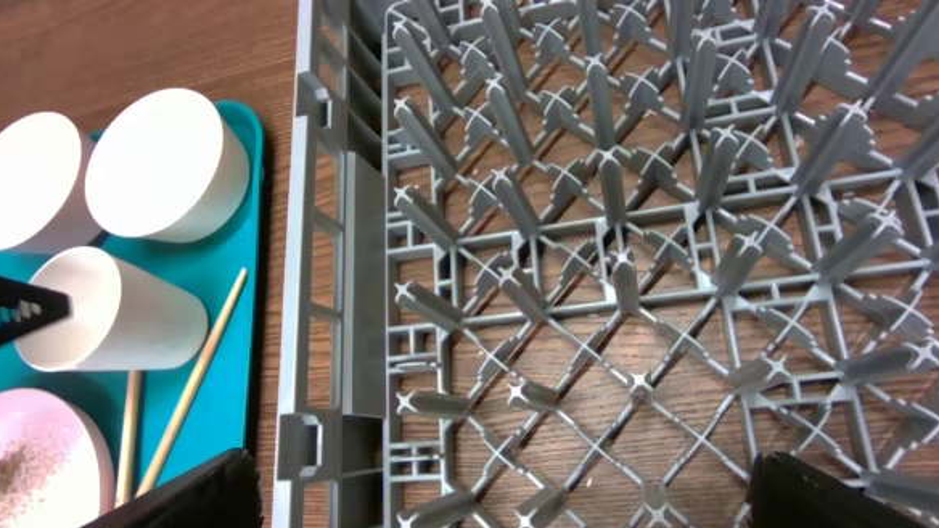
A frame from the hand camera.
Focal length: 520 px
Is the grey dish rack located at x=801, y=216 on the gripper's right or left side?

right

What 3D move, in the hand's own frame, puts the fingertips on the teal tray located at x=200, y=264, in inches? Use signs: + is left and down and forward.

9, 3, 12

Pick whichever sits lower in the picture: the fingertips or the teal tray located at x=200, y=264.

The fingertips

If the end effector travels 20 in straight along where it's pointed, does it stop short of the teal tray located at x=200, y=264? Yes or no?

No

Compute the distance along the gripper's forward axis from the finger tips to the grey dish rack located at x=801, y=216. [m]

0.21

